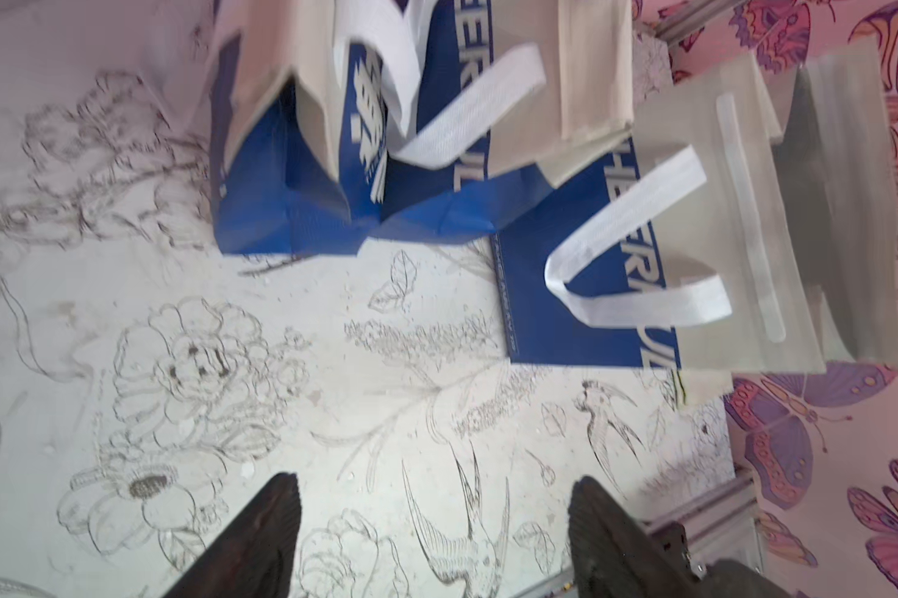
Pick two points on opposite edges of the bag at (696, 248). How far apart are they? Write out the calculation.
Physical size ≈ 19.7 cm
Endpoints: (684, 83), (706, 369)
Size in the image = √((706 - 684)² + (369 - 83)²) = 287 px
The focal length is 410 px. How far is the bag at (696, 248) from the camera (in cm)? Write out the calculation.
Distance = focal length × physical size / size in the image = 410 × 19.7 / 287 = 28.1 cm
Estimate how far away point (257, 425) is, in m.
0.340
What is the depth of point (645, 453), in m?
0.560
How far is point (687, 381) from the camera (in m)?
0.607
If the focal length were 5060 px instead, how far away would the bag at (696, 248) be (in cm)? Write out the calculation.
Distance = focal length × physical size / size in the image = 5060 × 19.7 / 287 = 347.3 cm
